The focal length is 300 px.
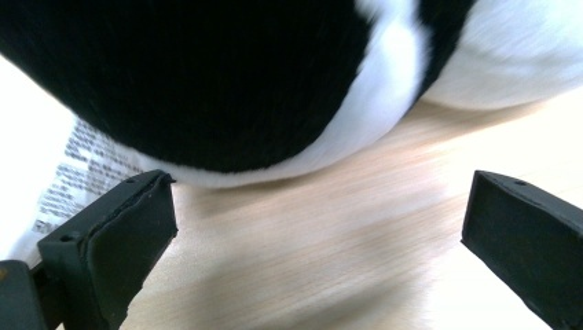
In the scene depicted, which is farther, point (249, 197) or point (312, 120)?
point (249, 197)

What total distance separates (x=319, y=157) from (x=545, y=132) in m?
0.14

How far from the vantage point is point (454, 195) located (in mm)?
138

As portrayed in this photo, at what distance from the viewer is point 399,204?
136mm

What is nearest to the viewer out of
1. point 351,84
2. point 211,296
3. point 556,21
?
point 351,84

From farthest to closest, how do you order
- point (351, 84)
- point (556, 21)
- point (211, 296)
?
point (211, 296), point (556, 21), point (351, 84)

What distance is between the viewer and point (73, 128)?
108mm

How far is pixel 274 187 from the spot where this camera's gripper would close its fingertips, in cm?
3.1

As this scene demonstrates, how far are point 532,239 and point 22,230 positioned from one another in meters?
0.14

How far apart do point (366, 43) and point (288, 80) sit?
18mm

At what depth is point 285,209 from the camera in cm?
13.5

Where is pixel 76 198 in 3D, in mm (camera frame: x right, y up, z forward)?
(-75, -12, 103)

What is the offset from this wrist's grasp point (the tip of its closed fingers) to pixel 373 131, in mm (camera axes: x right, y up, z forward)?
(13, 17, -29)

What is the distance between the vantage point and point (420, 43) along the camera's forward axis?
0.234 ft

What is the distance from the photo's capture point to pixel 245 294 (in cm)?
11.9

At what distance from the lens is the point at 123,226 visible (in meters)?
0.07

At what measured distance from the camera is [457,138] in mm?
150

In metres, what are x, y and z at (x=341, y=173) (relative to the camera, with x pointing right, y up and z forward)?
(0.024, -0.004, 0.142)

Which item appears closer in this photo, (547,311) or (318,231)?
(547,311)

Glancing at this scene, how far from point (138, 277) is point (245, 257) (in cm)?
5.8

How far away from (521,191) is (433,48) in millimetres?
42

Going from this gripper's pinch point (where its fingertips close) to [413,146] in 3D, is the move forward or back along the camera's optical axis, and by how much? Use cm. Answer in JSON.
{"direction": "forward", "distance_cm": 3.4}

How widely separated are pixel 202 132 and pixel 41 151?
0.08 meters

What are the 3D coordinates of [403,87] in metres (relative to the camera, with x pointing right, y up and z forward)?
(0.029, 0.020, 0.077)

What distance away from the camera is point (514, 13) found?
85 millimetres

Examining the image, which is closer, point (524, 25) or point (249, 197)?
point (524, 25)

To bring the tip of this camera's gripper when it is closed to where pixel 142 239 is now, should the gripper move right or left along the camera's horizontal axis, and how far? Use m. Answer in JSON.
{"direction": "left", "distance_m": 0.047}
